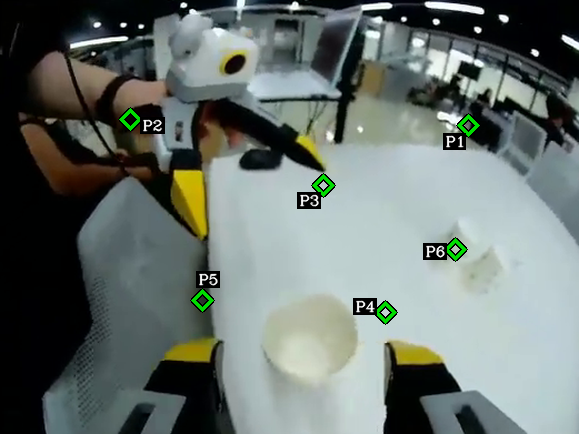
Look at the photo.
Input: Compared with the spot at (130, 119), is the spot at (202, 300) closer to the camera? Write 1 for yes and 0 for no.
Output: 0
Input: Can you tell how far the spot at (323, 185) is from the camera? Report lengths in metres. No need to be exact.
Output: 0.48
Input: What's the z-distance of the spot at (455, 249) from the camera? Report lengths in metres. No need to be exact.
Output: 0.28
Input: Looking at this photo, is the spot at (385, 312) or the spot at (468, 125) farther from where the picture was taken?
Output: spot at (468, 125)
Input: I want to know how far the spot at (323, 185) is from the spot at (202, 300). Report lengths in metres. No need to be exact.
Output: 0.32
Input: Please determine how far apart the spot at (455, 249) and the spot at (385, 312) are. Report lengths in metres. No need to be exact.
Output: 0.14
